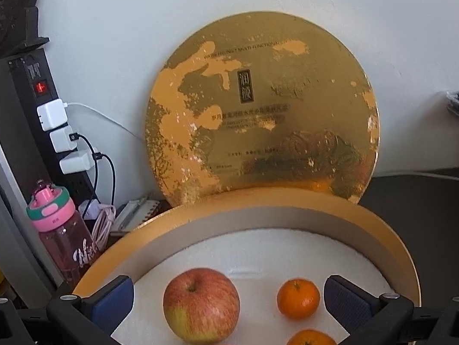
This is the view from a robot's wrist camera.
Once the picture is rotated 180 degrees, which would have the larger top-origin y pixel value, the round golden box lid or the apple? the round golden box lid
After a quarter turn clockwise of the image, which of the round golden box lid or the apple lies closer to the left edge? the apple
